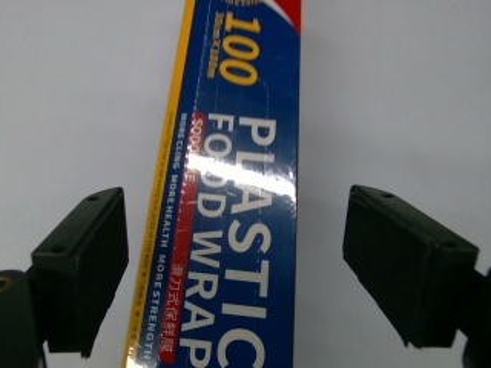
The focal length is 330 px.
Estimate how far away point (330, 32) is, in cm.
19.9
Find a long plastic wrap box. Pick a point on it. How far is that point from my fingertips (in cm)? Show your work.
Where the fingertips would meet: at (234, 203), depth ≈ 11.2 cm
Long plastic wrap box: at (229, 215), depth ≈ 11.0 cm
Forward = object depth - fingertip depth = 11.0 - 11.2 = -0.2 cm
Right of the fingertips ≈ -0.2 cm
Down from the fingertips ≈ 0.4 cm
Total distance = √(forward² + right² + down²) = √((-0.2)² + (-0.2)² + 0.4²) = 0.5 cm
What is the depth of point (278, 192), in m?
0.112
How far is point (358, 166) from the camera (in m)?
0.172
